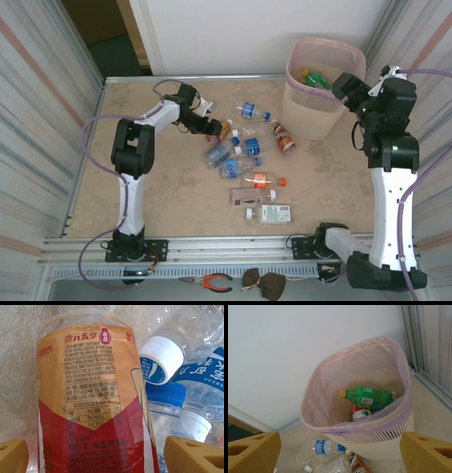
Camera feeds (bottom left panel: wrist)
Prompt: Need the left-right offset of the blue-labelled bottle at (216, 378) wrt the fingertips. Use centimeters. Digits only. Use signs: + is right.
Response: 10.5

Prompt: Along the gripper's forward direction, how far do the fingertips have left to the blue-labelled bottle at (216, 378) in centimeters? Digits only.
Response: 6.8

Prompt: How far sideways, vertically and forward or back is the orange-and-red labelled bottle at (95, 399) from the tool tip in centimeters? Digits only. Count right and down and forward as positive.
Response: (0.0, -3.2, -0.6)

